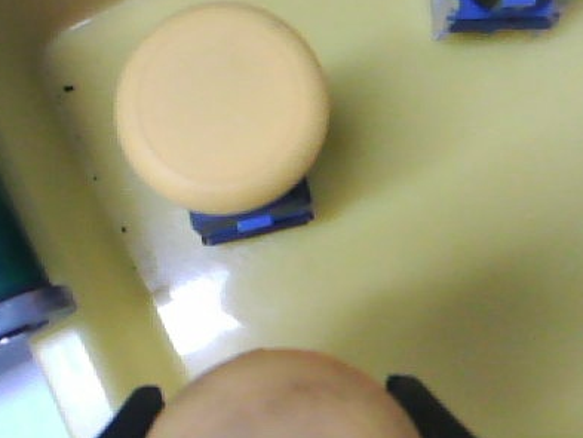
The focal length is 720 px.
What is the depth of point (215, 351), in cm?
19.9
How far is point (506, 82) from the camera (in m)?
0.20
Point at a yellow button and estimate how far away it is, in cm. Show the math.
Position in the image: (223, 109)
Edge pixels: (147, 183), (297, 33)
Span in the image = sqrt((297 - 147)^2 + (183 - 33)^2) = 212 px
Physical span ≈ 3.8 cm
Distance from the camera = focal length * physical span / span in the image = 720 * 3.8 / 212 = 12.9 cm
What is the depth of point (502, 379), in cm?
19.5
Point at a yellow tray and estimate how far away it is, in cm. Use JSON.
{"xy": [527, 241], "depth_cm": 19.9}
